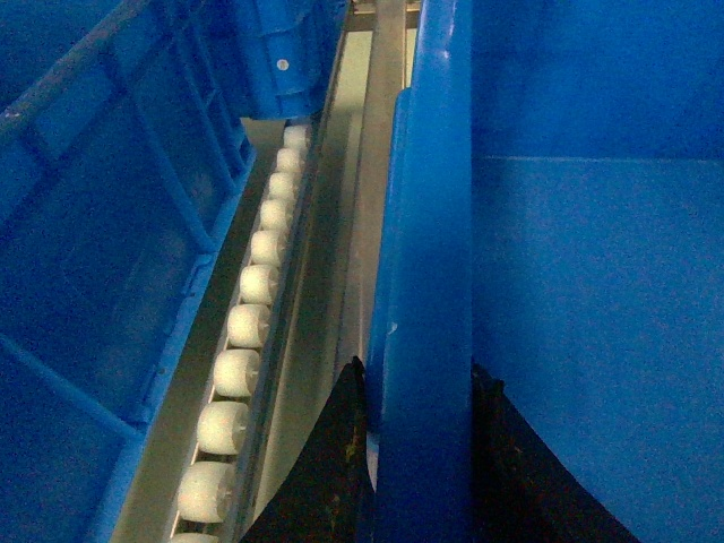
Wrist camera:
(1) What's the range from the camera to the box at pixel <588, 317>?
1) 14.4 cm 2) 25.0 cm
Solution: 2)
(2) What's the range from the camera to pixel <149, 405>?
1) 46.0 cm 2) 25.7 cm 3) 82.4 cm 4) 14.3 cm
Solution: 2)
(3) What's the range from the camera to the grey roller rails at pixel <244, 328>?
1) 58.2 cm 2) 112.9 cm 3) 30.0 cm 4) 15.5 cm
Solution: 3)
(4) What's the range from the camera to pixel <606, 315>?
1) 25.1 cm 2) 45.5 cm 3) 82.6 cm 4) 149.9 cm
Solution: 1)
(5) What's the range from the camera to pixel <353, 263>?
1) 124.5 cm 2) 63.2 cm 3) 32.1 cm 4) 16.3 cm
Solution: 3)
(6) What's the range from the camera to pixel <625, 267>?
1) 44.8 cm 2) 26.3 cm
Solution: 2)
